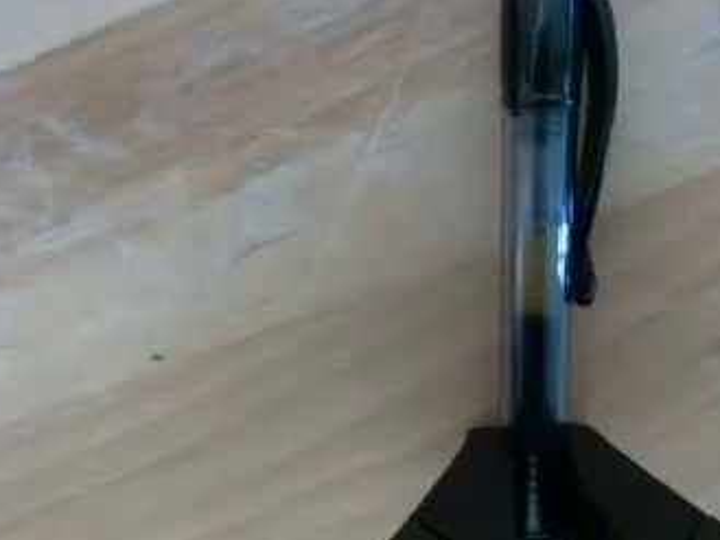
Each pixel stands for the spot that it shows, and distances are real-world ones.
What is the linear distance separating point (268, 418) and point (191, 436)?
0.038ft

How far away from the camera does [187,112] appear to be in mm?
95

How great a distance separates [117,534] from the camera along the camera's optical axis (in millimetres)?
109

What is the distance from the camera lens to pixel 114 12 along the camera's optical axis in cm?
9.4

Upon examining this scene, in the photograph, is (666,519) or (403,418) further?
(403,418)

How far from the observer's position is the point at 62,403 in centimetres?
10.6

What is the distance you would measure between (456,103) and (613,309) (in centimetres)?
3.2

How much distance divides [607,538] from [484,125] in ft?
0.16

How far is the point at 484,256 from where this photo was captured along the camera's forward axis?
9.1cm

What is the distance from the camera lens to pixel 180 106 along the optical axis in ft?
0.31

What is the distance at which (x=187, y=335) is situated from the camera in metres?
0.10

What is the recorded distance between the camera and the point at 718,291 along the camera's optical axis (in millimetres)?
82

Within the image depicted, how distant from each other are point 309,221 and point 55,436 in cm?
5.0

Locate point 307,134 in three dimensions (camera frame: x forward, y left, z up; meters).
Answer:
(0.092, 0.006, 0.017)

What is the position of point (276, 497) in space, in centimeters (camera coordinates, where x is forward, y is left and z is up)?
(10.3, 1.2, -3.3)

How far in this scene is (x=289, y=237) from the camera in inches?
3.75

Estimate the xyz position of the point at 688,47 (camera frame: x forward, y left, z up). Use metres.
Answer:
(0.076, -0.036, 0.025)

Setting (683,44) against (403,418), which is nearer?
(683,44)

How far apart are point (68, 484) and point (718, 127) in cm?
10.1
